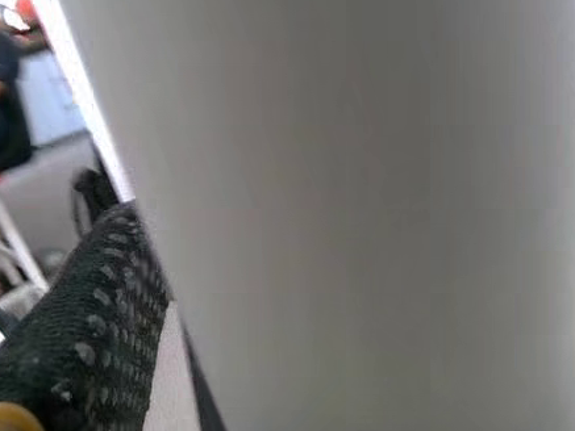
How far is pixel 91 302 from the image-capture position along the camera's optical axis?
65mm

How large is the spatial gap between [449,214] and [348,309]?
0.014 m

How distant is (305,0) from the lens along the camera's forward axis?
0.141 ft

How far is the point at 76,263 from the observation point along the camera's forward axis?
0.228ft

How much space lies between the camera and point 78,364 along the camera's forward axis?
0.204ft

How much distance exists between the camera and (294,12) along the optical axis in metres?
0.043

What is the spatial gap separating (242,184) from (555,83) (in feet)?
0.099

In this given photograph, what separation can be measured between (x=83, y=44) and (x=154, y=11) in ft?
0.035

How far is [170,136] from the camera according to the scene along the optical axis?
52 mm

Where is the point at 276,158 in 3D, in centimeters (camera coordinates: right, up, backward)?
(-0.1, 0.5, -4.9)

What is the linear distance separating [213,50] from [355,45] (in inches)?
0.48

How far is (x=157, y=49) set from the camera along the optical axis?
47 millimetres

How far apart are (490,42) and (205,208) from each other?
3.0 centimetres

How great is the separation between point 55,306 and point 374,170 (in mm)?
41

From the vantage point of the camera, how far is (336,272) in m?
0.053

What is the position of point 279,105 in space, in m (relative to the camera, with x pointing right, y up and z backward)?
(-0.001, 0.010, -0.047)

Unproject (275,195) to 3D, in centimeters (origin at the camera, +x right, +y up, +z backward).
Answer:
(-0.1, 0.2, -5.1)

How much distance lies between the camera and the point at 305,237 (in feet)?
0.170
